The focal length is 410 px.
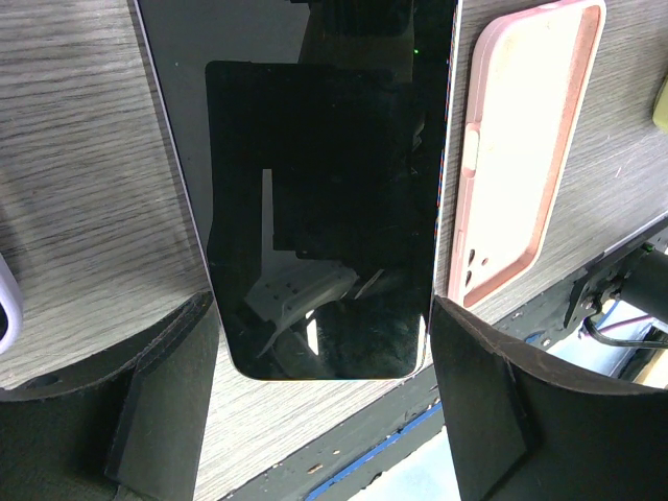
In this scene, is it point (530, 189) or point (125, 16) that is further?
point (530, 189)

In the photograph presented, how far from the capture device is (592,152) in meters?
0.280

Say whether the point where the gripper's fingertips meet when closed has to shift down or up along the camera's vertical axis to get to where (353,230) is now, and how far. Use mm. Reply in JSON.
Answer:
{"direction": "up", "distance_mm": 25}

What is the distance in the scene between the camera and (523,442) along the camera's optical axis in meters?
0.074

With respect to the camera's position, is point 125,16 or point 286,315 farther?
point 286,315

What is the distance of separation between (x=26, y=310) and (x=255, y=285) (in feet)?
0.222

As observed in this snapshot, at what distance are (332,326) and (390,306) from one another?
22 mm

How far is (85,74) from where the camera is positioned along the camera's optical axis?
0.333 feet

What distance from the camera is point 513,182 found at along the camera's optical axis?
0.233 meters

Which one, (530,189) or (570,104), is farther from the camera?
(530,189)

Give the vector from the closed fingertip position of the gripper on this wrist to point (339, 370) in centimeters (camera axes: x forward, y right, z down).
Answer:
(0.9, 0.5, 2.7)

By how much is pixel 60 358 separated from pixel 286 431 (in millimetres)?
135

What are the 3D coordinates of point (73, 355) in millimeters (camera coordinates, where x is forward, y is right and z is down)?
(136, -88, 34)

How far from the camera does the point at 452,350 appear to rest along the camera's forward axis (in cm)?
11.6

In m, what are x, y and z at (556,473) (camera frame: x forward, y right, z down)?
(0.067, 0.037, 0.036)

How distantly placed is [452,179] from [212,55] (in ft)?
0.447

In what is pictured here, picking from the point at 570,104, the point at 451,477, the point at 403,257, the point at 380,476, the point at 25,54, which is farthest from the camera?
the point at 451,477

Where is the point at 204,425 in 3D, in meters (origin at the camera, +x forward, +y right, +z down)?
(0.121, -0.039, 0.051)

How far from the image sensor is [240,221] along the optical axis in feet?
0.414

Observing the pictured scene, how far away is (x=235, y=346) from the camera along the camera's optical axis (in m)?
0.151

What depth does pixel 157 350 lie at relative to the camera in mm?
90

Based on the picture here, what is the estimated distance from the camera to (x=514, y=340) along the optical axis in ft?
0.318

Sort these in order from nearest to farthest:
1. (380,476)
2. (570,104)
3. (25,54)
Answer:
(25,54), (570,104), (380,476)

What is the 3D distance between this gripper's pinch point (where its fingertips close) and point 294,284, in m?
0.017

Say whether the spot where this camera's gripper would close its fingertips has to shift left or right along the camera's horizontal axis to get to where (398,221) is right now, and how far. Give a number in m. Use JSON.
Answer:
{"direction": "right", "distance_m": 0.023}

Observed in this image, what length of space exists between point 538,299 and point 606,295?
13.3 centimetres

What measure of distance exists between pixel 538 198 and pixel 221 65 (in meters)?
0.221
